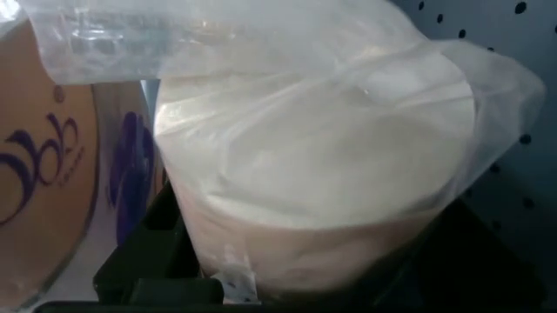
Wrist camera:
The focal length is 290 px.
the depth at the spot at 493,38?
20.4 centimeters.
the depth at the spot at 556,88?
16.7 centimeters.
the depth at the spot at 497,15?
20.2 centimeters.
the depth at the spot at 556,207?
15.7 centimeters.
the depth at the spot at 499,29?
20.0 centimeters.
